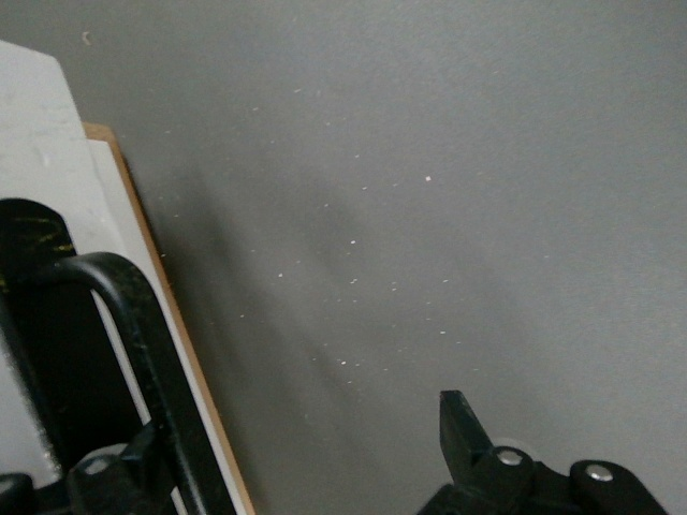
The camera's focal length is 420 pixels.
the surface at 500,353 distance to camera	26.4 cm
the surface at 559,420 depth (from camera)	26.6 cm
the surface at 345,249 distance from lens	27.0 cm
